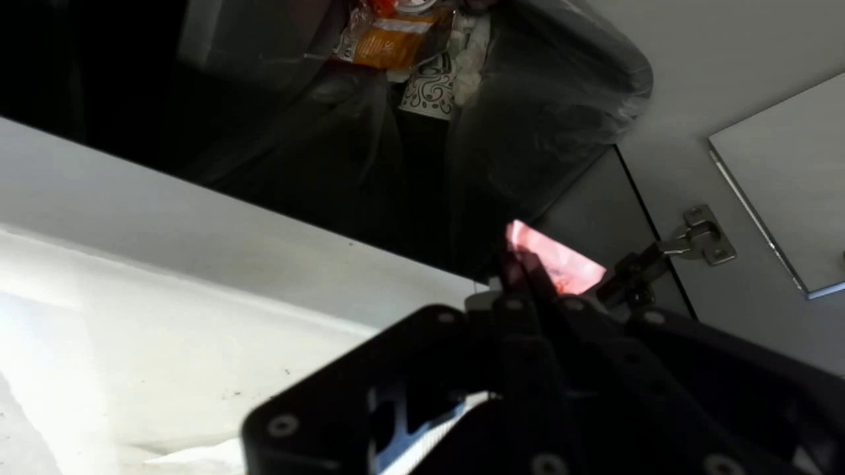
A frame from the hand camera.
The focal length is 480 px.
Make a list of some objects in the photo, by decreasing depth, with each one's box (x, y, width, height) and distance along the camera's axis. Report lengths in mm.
1. white patterned paper cup: [399, 53, 57, 68]; 643 mm
2. crumpled white tissue: [453, 15, 37, 92]; 627 mm
3. orange snack wrapper: [335, 5, 119, 65]; 585 mm
4. white cabinet door: [592, 0, 253, 375]; 436 mm
5. metal cabinet hinge: [596, 205, 141, 104]; 375 mm

